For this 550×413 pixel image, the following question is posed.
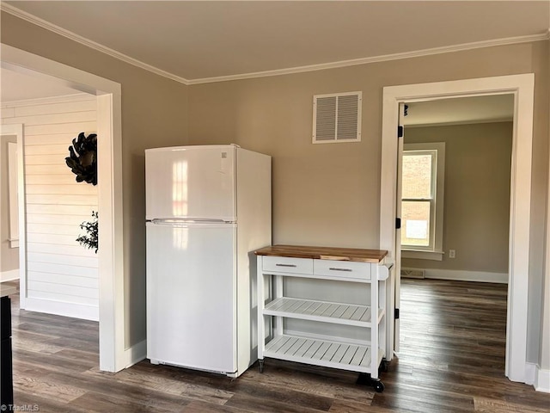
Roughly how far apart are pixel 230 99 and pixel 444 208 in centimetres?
402

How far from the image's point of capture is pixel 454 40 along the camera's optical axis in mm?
2682

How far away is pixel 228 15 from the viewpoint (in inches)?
91.3

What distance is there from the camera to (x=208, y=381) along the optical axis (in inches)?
111

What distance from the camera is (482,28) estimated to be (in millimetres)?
2486

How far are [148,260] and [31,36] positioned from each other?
162 centimetres

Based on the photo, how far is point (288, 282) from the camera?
3342 mm

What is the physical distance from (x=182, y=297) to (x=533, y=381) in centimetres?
246

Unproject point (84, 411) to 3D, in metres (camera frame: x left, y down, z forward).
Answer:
(1.15, 1.24, 2.43)

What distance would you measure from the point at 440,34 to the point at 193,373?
2865 millimetres

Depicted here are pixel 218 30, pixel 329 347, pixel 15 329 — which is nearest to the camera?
pixel 218 30

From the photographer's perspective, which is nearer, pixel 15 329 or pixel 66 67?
pixel 66 67

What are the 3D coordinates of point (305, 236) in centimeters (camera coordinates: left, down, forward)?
(-25, 24, 331)

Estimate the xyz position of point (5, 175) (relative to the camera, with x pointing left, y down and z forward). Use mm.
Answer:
(4122, -467, 6168)

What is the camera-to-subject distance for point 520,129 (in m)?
2.68

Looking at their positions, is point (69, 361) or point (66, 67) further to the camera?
point (69, 361)

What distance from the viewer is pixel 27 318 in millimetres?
4285

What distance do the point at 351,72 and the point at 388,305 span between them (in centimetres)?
182

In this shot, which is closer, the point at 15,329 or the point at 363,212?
the point at 363,212

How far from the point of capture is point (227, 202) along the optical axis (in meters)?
2.77

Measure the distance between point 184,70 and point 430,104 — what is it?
2.84 meters

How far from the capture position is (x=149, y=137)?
129 inches

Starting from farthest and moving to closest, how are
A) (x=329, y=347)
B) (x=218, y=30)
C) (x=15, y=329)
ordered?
(x=15, y=329)
(x=329, y=347)
(x=218, y=30)
